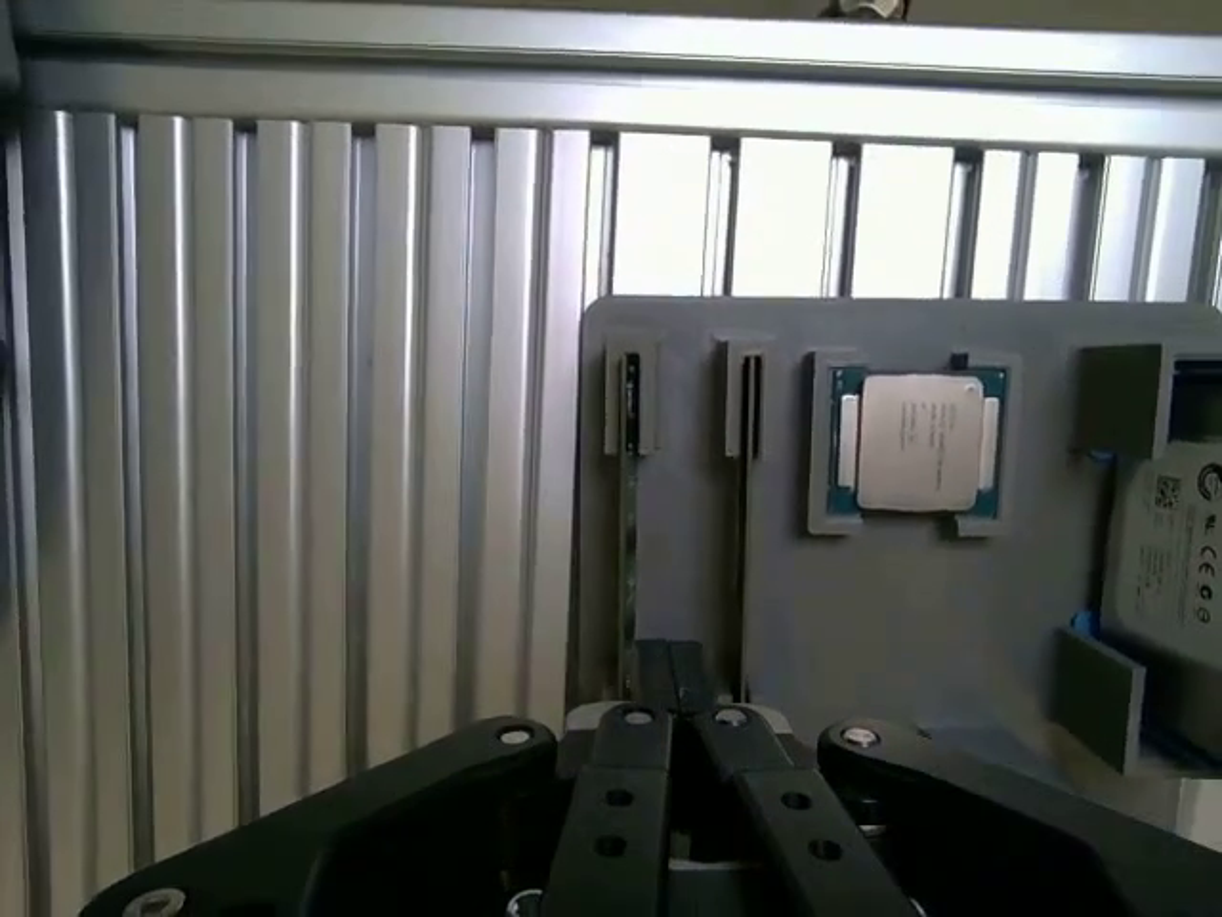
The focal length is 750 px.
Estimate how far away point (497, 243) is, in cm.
25.2
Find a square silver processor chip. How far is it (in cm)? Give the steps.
Pixel: (923, 421)
Opposite edges: (917, 510), (923, 374)
Span in pixels = sqrt((923 - 917)^2 + (510 - 374)^2) = 136 px
Real span: about 4.2 cm
Depth = focal length * real span / span in pixels = 750 * 4.2 / 136 = 23.2 cm
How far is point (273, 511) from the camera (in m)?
0.26
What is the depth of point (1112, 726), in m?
0.22
